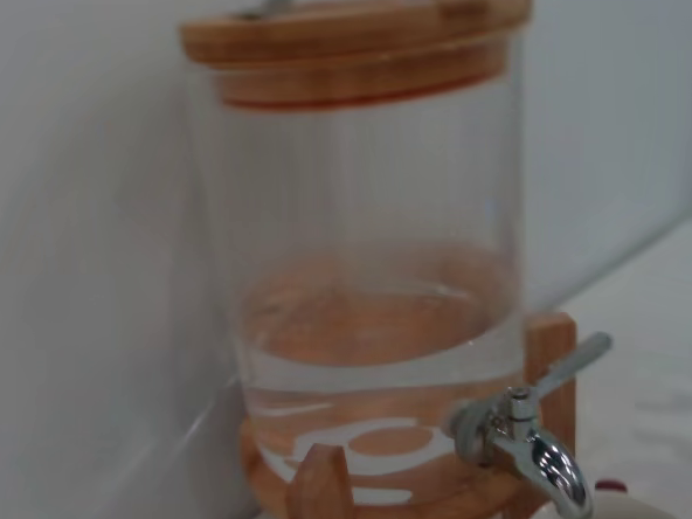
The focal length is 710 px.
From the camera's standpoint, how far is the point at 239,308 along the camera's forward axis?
1.272 feet

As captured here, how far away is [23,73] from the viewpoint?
0.318 meters

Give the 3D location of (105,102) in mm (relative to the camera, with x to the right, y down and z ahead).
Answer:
(-118, -77, 349)

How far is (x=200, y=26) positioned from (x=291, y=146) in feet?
0.211

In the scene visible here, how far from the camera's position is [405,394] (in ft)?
1.190

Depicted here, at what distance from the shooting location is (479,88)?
31.0cm

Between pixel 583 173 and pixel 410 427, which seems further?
pixel 583 173

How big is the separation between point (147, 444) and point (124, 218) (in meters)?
0.147

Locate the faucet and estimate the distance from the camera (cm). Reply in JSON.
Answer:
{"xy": [528, 434], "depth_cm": 33.0}

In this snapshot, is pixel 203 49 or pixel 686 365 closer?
pixel 203 49

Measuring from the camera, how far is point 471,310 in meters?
0.366

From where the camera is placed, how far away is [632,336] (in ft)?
2.015

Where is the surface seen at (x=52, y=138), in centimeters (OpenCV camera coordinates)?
(-13.9, -5.7, 33.6)

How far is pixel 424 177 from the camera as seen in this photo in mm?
329

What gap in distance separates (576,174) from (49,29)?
47.8cm

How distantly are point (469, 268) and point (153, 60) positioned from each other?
0.628 ft

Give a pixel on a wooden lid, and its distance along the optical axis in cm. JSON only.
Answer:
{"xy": [358, 29], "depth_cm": 27.0}

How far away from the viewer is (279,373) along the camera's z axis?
1.226 feet

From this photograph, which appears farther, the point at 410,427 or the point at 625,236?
the point at 625,236
